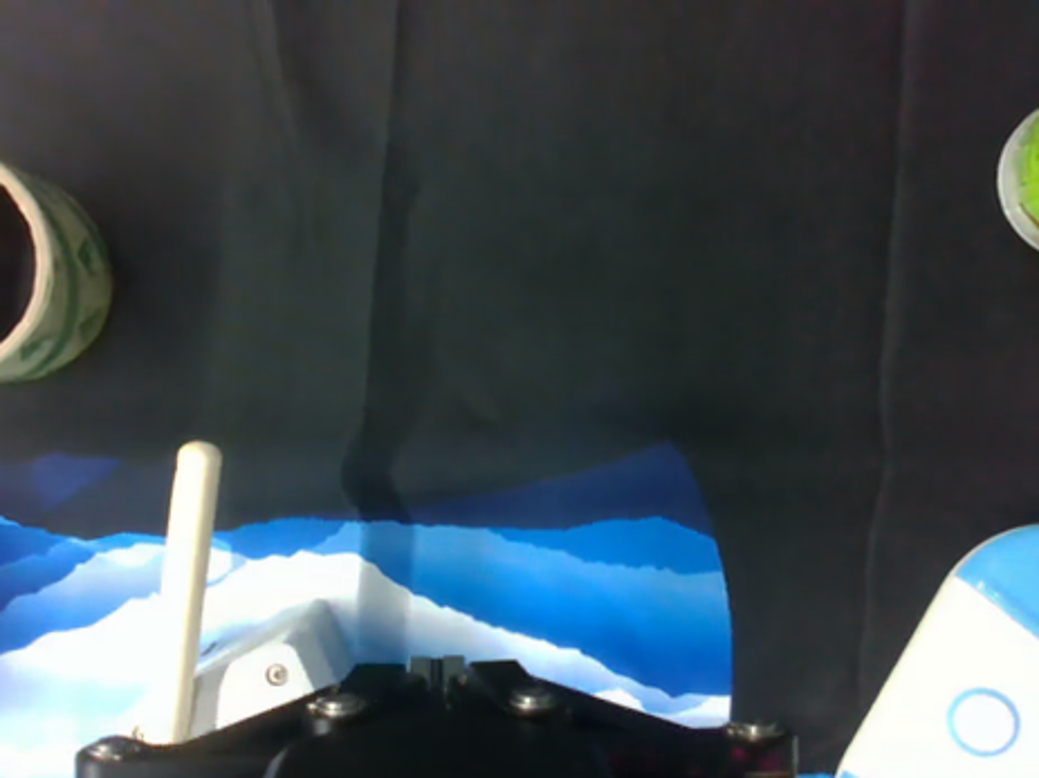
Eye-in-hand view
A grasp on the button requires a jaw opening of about 24 millimeters.
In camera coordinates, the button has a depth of 388 millimeters.
